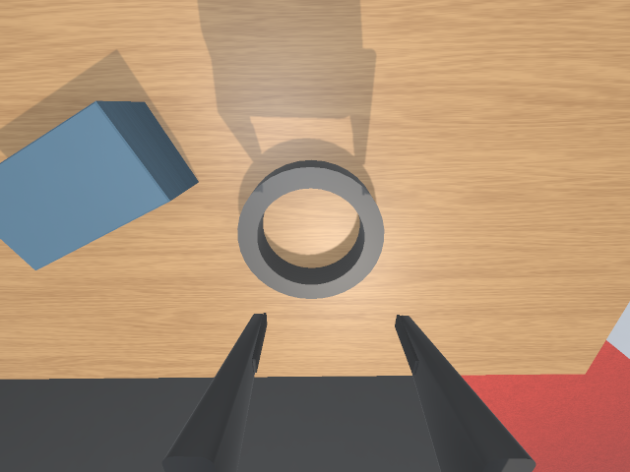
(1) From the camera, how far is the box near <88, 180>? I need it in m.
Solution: It's about 0.153 m away.
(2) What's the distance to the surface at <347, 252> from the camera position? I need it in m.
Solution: Somewhere near 0.223 m.
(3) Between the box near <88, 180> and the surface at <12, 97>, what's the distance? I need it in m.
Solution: ~0.091 m
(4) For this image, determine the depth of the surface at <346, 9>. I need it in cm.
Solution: It's 15.5 cm away.
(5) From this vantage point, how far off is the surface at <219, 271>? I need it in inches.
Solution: Depth: 9.1 in.
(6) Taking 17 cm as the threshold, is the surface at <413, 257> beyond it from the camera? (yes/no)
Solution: yes
